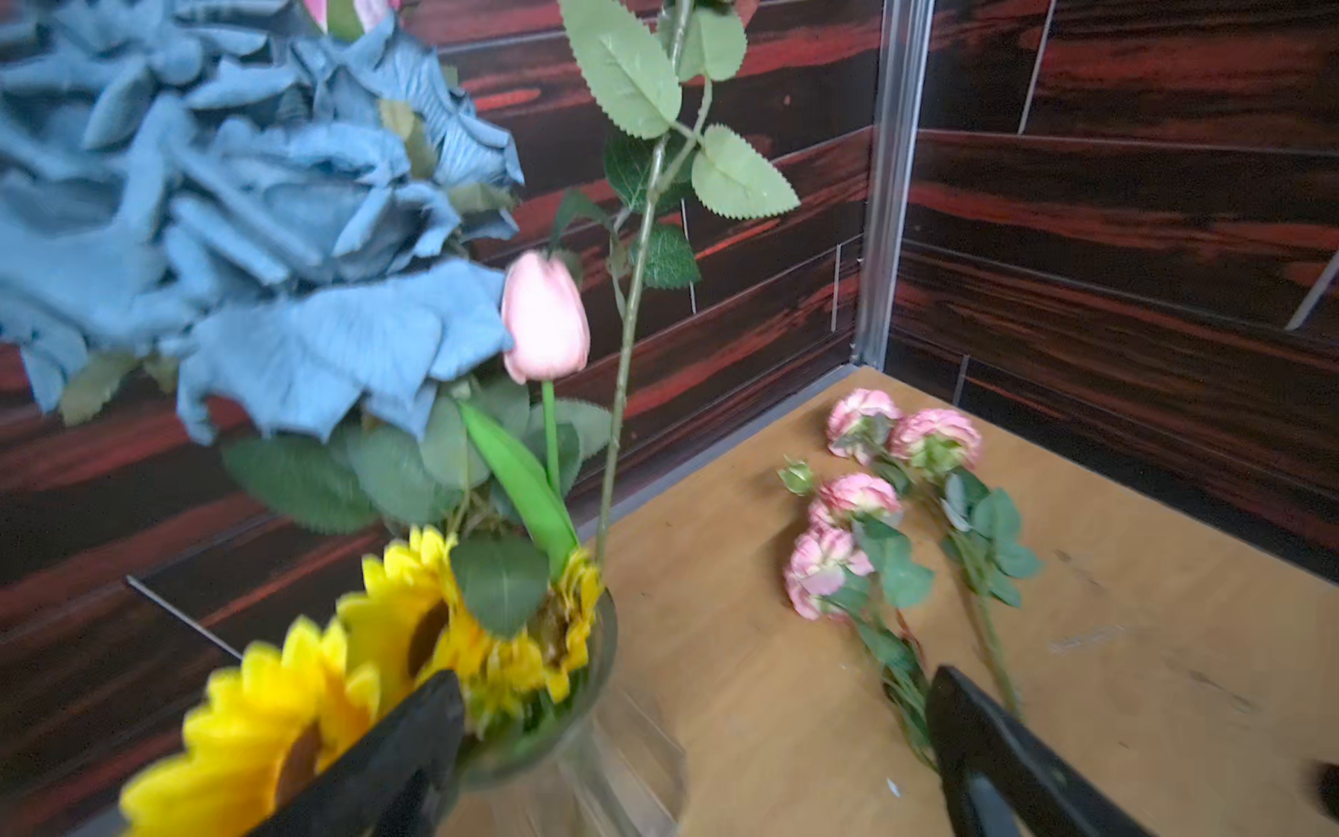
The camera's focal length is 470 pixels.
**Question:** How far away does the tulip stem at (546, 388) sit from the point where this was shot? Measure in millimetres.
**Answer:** ~186 millimetres

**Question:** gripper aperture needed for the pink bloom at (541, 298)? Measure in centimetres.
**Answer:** ~2.9 centimetres

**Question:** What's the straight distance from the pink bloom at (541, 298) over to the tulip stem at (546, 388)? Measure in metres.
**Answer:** ~0.035 metres

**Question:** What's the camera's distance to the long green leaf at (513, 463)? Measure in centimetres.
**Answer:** ~18.3 centimetres

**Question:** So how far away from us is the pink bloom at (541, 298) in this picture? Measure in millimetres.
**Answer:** ~165 millimetres

